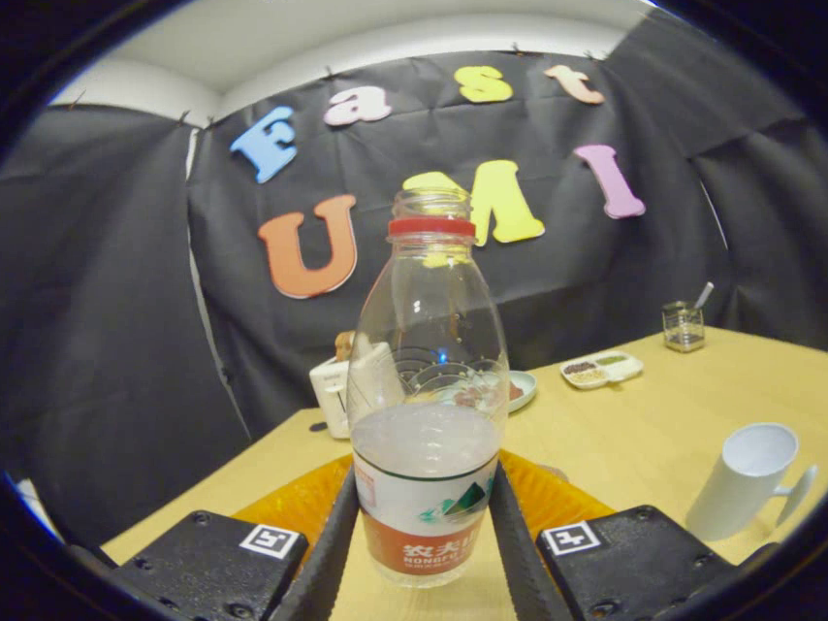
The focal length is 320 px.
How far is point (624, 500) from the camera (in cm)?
22.0
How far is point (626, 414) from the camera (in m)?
0.38
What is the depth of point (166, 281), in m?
0.71
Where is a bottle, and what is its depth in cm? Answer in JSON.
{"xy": [427, 373], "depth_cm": 9.6}
